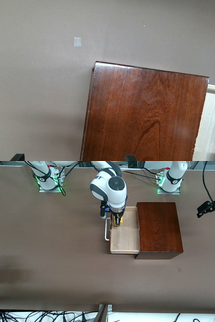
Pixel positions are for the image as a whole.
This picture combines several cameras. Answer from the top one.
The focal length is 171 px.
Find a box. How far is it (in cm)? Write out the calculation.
Location: (141, 128)
Edge pixels: (84, 129), (194, 144)
Size in the image = sqrt((194 - 84)^2 + (144 - 129)^2) = 111 px
True size: about 25.7 cm
Distance = focal length * true size / size in the image = 171 * 25.7 / 111 = 39.6 cm
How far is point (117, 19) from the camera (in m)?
0.564
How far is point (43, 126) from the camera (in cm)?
59.6
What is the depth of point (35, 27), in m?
0.563
